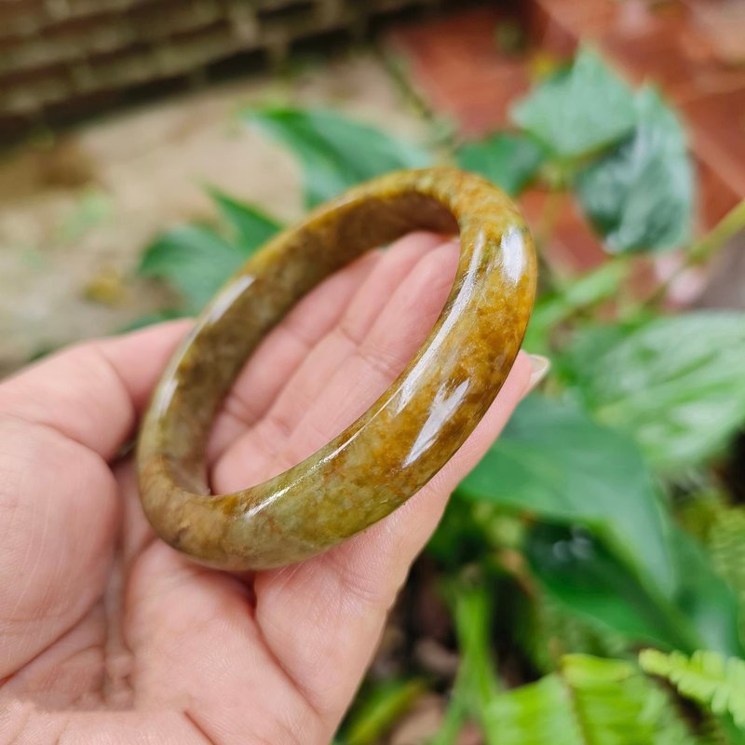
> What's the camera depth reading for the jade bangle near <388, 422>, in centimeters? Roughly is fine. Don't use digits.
Sixteen centimetres
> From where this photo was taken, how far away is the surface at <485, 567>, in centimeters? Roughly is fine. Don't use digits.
Twenty-four centimetres
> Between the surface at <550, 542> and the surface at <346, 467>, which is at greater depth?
The surface at <550, 542>
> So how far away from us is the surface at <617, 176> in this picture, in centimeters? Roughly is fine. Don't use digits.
Twenty-three centimetres
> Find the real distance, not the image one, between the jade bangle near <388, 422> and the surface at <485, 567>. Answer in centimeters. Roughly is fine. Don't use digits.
Nine centimetres
